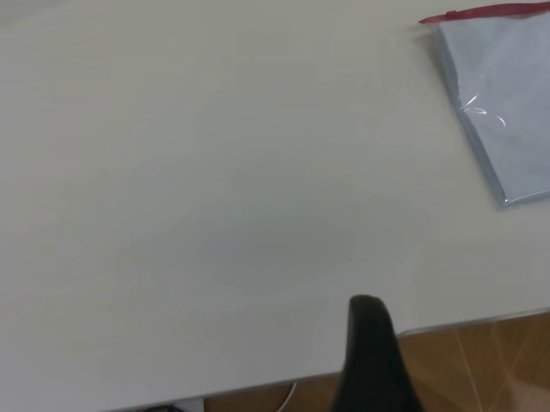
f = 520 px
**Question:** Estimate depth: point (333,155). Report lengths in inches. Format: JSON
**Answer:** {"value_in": 21.2}

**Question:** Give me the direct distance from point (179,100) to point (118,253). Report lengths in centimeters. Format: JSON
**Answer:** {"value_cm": 18.3}

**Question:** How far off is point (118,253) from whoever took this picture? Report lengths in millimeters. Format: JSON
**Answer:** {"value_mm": 493}

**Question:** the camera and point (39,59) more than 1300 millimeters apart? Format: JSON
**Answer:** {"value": false}

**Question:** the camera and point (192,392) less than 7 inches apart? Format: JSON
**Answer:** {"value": false}

